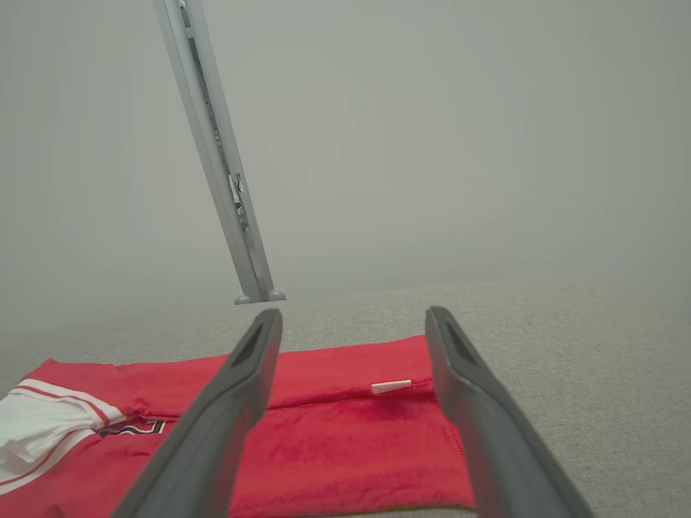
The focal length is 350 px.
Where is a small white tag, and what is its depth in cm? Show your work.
Location: (379, 387)
Opposite edges: (372, 389), (411, 384)
Span in the image = sqrt((411 - 372)^2 + (389 - 384)^2) = 39 px
Physical span: about 2.6 cm
Depth = focal length * physical span / span in the image = 350 * 2.6 / 39 = 23.3 cm
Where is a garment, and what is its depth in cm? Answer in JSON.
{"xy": [350, 448], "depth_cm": 22.3}
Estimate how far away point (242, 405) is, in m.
0.077
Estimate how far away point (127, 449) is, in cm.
23.6
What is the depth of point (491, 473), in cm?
6.2
